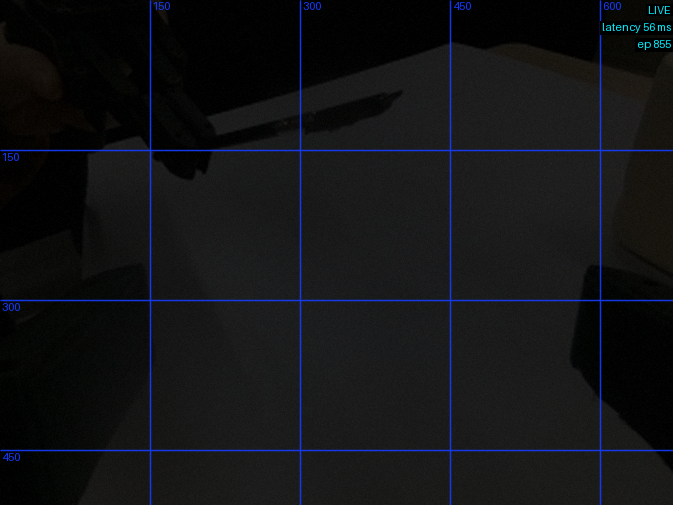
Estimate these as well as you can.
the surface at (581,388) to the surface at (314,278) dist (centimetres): 15.9
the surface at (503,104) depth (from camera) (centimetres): 45.6
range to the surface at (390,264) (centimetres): 29.8
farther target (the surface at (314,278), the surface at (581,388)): surface at (314,278)
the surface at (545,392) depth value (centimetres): 21.6
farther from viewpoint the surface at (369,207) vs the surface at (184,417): surface at (369,207)
